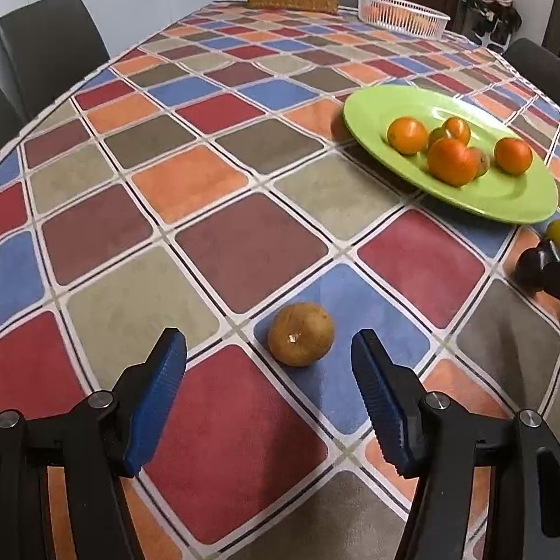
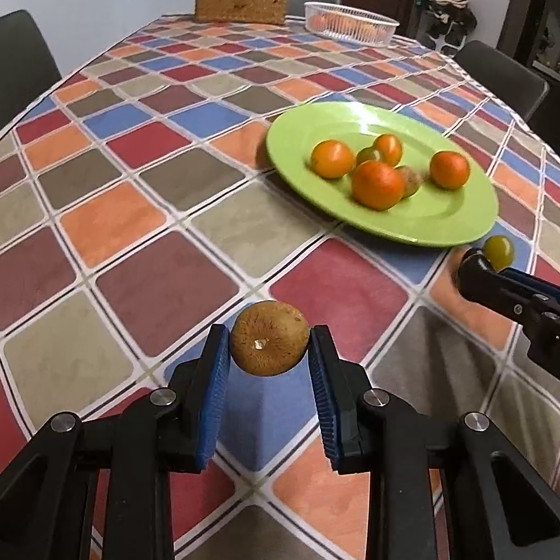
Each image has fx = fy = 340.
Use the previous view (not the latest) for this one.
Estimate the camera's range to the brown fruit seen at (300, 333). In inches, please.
Around 5.2 inches.

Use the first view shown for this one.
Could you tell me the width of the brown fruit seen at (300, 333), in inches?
Around 1.1 inches.

